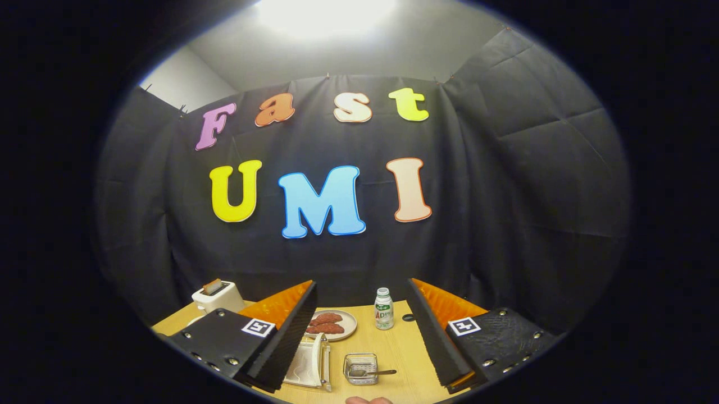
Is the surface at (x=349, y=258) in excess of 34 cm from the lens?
Yes.

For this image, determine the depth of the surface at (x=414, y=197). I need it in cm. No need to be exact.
73 cm.

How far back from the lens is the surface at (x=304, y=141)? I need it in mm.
717 mm.

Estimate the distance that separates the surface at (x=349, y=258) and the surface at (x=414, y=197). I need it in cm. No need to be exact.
39 cm.

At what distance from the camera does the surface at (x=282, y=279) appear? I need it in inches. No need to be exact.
27 in.

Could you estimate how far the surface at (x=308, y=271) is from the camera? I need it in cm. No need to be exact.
69 cm.

